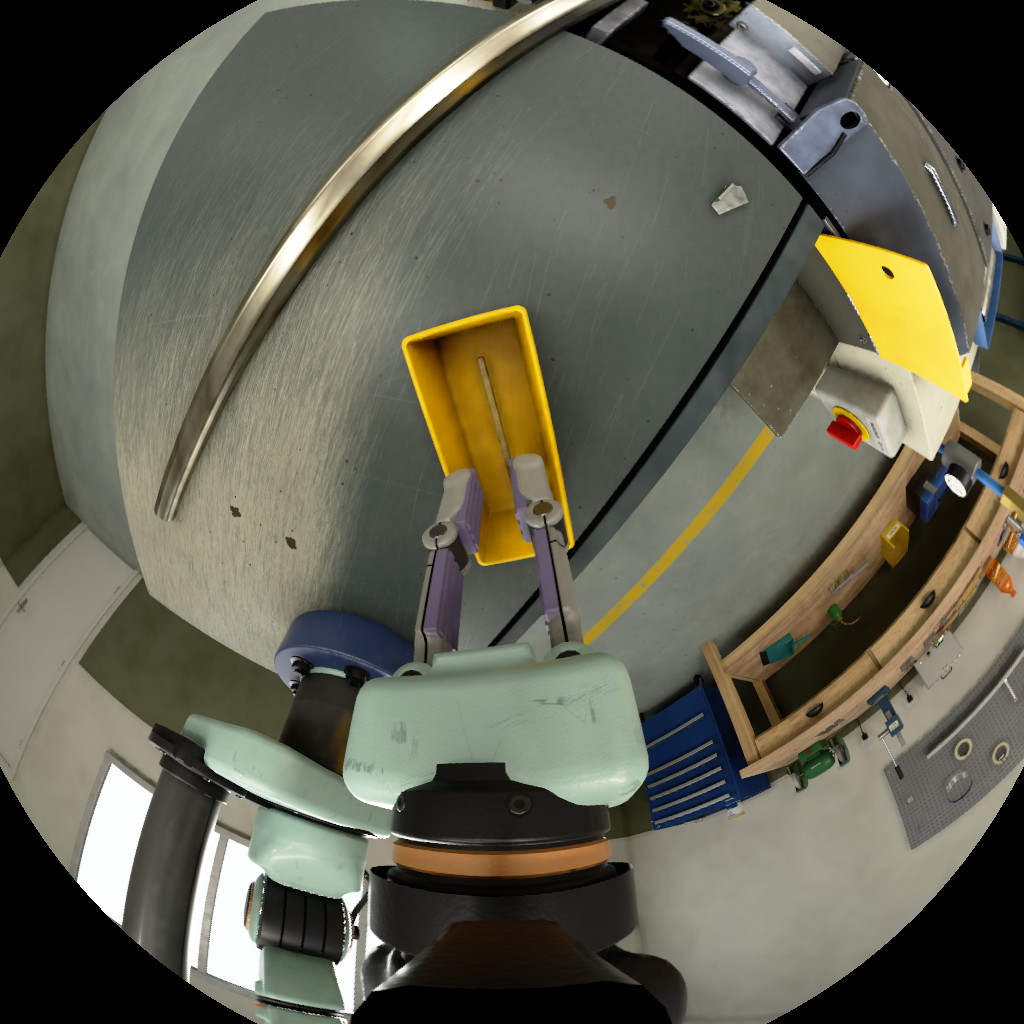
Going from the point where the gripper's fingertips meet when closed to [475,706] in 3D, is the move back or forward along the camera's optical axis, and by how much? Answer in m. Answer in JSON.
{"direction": "back", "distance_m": 0.078}

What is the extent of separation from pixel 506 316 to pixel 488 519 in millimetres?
126

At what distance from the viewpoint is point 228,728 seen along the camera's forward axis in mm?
140

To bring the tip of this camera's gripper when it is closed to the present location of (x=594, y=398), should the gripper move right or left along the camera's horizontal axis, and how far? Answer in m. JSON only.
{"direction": "right", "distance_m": 0.055}

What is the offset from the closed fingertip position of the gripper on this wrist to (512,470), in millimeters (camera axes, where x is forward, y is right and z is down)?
(0, 6, -11)

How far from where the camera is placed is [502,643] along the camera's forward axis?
307mm

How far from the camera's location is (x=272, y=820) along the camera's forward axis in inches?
5.32

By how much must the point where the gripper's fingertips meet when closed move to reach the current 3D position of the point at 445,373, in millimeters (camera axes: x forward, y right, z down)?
(51, -31, -73)

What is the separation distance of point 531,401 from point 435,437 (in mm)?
68

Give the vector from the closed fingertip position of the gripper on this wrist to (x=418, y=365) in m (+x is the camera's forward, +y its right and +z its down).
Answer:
(0.010, -0.036, -0.061)

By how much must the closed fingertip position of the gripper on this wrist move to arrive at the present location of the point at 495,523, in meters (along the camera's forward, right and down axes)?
(0.089, -0.005, 0.012)

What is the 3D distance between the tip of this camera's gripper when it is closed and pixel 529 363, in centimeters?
7.1

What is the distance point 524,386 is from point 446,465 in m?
0.068

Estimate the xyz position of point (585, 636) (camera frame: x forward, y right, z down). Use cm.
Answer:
(166.5, 37.8, 64.0)

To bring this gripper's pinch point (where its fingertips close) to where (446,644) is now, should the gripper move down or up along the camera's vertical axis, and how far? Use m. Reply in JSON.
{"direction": "down", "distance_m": 0.038}

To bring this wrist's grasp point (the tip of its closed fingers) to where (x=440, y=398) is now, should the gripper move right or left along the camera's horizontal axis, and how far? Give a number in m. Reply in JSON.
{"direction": "left", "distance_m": 0.030}

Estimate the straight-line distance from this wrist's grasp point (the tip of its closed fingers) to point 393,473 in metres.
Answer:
0.114

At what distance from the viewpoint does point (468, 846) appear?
0.102 feet

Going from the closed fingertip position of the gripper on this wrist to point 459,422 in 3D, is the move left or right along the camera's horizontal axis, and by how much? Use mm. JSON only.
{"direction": "left", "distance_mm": 25}

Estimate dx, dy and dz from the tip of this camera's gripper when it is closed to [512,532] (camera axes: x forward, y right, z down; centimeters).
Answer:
(7.7, 0.6, 1.7)
